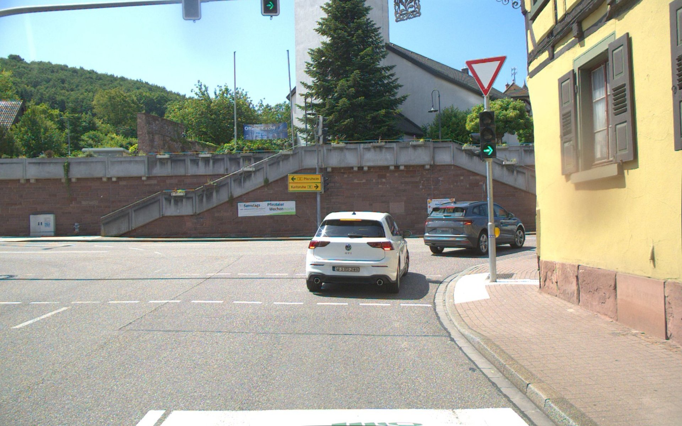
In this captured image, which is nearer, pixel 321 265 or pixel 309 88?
pixel 321 265

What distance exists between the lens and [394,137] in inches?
1573

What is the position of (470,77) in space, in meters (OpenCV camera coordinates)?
(2.50, -2.54, 11.60)

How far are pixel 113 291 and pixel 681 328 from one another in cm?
940

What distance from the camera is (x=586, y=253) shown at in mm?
7971

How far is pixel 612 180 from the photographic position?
7.15m

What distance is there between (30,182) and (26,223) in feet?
8.30

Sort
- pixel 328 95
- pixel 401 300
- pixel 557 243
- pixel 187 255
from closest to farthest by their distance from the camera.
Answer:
pixel 557 243, pixel 401 300, pixel 187 255, pixel 328 95

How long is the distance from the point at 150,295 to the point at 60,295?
176 cm

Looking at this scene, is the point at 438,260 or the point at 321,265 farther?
the point at 438,260

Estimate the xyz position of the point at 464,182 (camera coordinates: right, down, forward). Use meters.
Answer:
(7.27, -1.61, 35.37)

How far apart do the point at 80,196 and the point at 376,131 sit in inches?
787

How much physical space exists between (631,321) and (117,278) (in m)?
10.6

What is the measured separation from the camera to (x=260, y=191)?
1377 inches

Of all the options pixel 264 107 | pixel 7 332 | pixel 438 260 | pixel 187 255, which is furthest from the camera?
pixel 264 107

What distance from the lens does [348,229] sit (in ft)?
38.9

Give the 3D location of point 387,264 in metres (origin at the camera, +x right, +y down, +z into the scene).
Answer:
(0.72, 0.92, 10.00)

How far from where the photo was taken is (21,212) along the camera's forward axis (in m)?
37.0

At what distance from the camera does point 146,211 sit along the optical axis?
34.7 meters

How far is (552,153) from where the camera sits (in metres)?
9.02

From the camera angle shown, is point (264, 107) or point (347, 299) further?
point (264, 107)

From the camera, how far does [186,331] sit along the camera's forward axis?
23.7 feet

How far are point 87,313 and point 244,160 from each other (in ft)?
96.7
